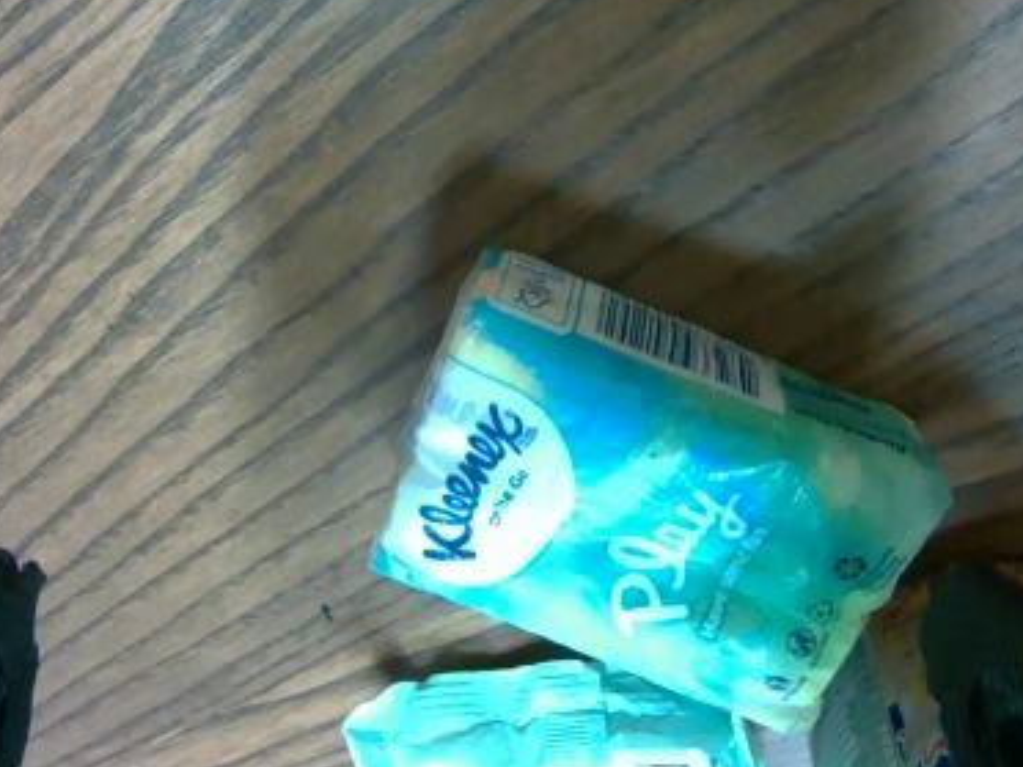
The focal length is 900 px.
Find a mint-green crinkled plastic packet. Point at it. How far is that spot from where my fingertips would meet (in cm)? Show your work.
Where the fingertips would meet: at (499, 601), depth ≈ 9.5 cm
Mint-green crinkled plastic packet: at (664, 501), depth ≈ 12.7 cm
Forward = object depth − fingertip depth = 12.7 − 9.5 = 3.2 cm
Right of the fingertips ≈ 2.3 cm
Down from the fingertips ≈ -0.2 cm
Distance = √(forward² + right² + down²) = √(3.2² + 2.3² + (-0.2)²) = 3.9 cm
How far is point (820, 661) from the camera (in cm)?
13.4
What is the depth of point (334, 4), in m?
0.135
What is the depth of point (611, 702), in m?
0.167
